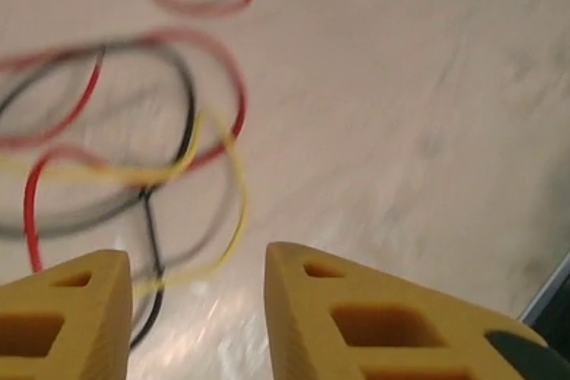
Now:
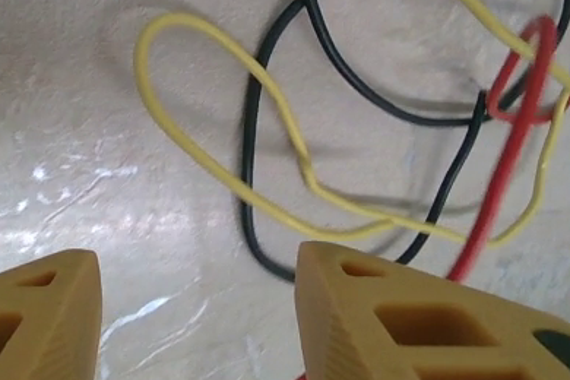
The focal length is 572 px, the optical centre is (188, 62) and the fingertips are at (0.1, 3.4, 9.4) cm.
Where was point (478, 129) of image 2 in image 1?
[149, 200]
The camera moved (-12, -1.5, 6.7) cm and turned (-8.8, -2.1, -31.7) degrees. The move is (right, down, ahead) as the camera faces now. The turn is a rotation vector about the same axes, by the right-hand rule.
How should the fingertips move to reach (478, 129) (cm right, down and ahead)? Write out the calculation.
In image 1: (149, 200)
Lens distortion: small
Without the rotation = (149, 200) rotated by (8.8, 2.1, 31.7) degrees = (128, 79)
Parallax in x = 128 − 478 = -350 px
Pixels from centre = 128 − 188 = -60 px
Depth = (focal length × move right − pixels from centre × move ahead) / parallax = (572 × (-12) − (-60) × 6.7) / (-350) = (-6864 − (-402)) / (-350) = -6462 / (-350) = 18.5 cm
Right of the camera = (x − centre x) × depth / focal length = (478 − 188) × 18.5 / 572 = 9.4 cm
Down from the camera = (y − centre y) × depth / focal length = (129 − 62) × 18.5 / 572 = 2.2 cm
From the fingertips = (right, down, depth) − fingertips = (9.4, 2.2, 18.5) − (0.1, 3.4, 9.4) = (9.3, -1.2, 9.1) cm
Between the fingers? no
